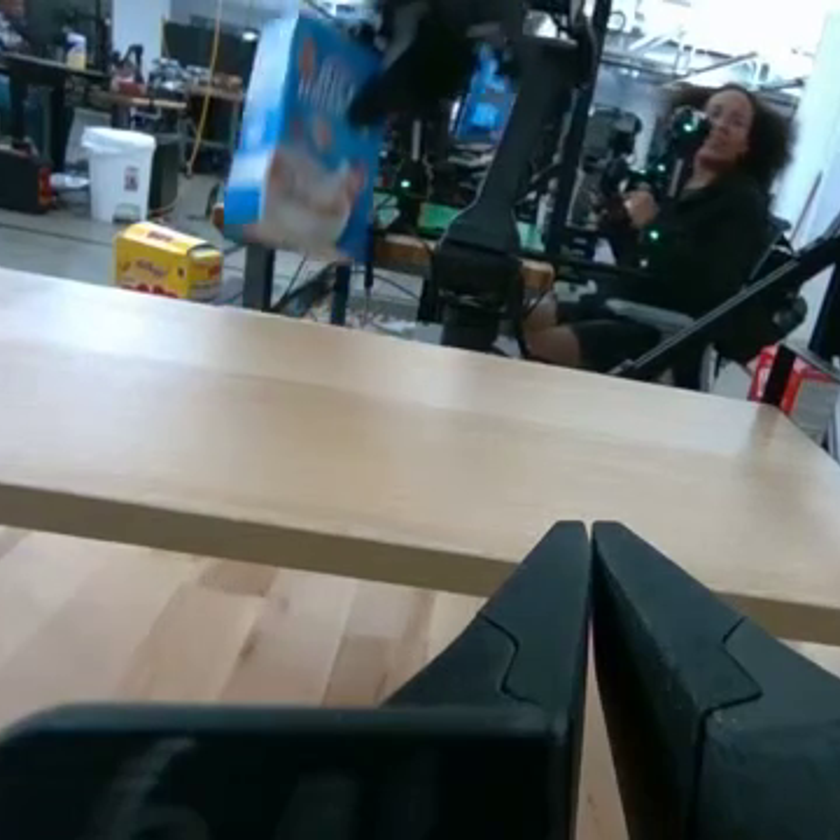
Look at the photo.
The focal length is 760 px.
- lateral correction for the blue box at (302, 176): Left
- the plank at (5, 397) left or right of hand: Left
- gripper line to the blue box, vertical (wrist cam): 4 cm up
